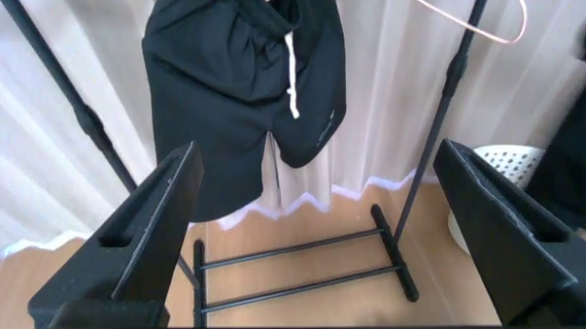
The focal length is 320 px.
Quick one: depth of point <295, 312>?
Approximately 114.3 cm.

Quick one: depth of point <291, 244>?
Approximately 133.8 cm.

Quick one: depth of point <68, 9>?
Approximately 74.5 cm.

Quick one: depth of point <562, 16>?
Approximately 96.9 cm.

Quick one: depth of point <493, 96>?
Approximately 117.6 cm.

